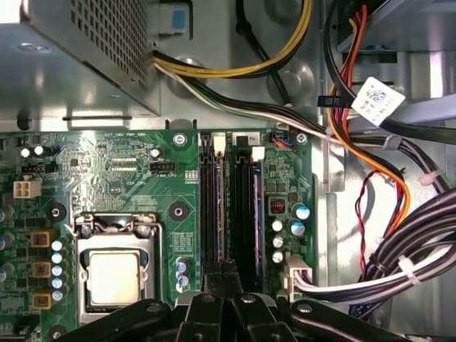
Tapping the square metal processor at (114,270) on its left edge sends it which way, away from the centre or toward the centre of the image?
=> toward the centre
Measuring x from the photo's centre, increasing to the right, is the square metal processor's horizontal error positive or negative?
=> negative
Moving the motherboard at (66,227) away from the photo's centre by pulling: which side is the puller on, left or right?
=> left
